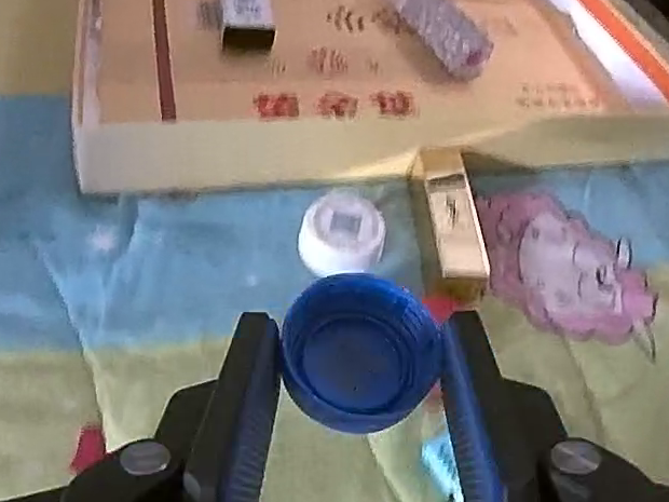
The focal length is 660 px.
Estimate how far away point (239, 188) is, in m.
0.245
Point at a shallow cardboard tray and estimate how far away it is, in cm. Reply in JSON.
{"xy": [404, 157], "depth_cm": 25.9}
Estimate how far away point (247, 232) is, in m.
0.231
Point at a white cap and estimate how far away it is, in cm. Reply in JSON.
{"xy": [341, 232], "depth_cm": 22.8}
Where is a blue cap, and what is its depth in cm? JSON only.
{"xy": [360, 351], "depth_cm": 12.2}
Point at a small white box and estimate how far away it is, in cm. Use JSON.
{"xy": [247, 0], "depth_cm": 31.4}
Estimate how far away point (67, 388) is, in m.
0.172
